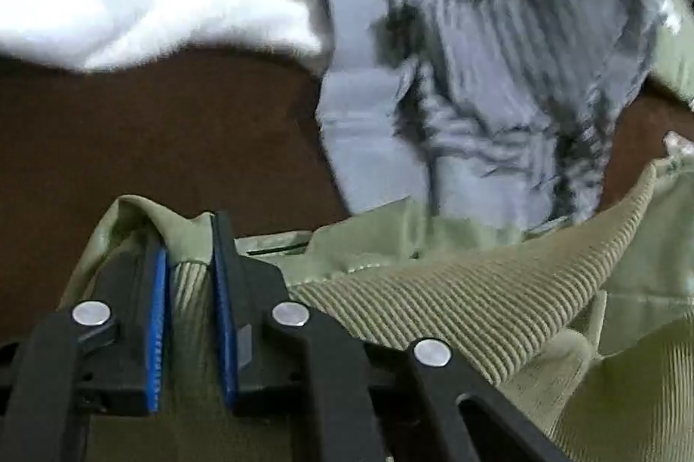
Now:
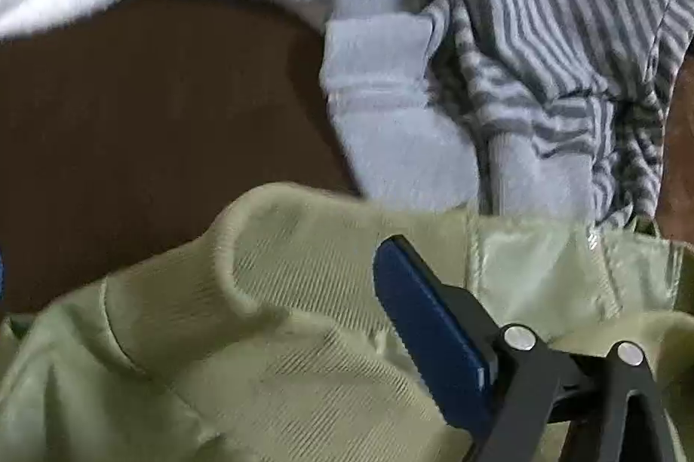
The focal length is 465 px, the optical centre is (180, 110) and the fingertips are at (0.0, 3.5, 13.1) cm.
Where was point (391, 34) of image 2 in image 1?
[370, 83]
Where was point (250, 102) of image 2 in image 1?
[265, 130]
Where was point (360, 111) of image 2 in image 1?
[342, 137]
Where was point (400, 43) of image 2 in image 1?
[376, 90]
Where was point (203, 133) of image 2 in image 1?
[234, 148]
